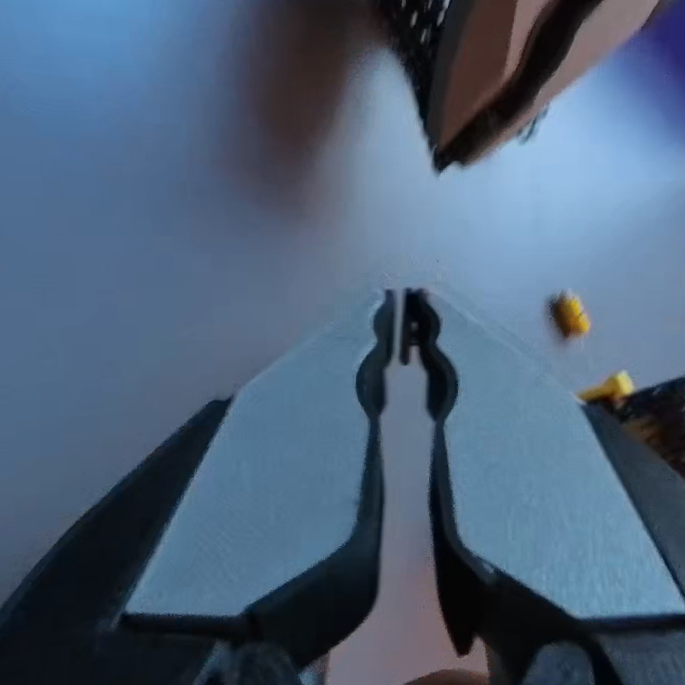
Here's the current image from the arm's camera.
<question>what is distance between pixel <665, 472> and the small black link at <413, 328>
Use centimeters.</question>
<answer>6.9 cm.</answer>
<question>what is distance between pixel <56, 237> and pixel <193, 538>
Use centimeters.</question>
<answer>8.5 cm.</answer>
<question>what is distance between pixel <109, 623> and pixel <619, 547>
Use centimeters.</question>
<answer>6.0 cm.</answer>
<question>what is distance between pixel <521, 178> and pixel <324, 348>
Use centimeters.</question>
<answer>15.6 cm.</answer>
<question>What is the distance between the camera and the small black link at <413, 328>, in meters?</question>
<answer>0.136 m.</answer>
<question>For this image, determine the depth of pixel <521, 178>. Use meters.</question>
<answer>0.229 m.</answer>
